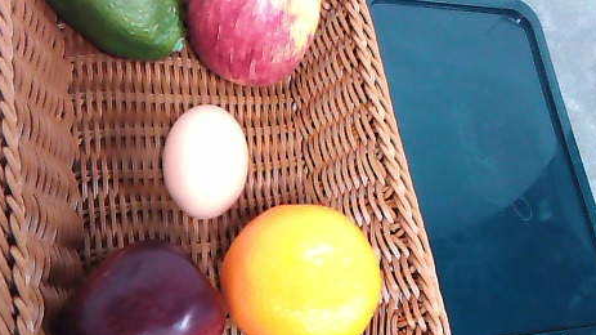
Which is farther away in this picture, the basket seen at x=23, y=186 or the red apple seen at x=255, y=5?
The red apple.
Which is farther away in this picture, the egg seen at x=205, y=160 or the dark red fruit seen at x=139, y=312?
The egg.
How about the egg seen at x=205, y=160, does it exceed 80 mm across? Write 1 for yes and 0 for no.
0
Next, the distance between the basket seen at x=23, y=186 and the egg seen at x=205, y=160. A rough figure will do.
About 8 cm.
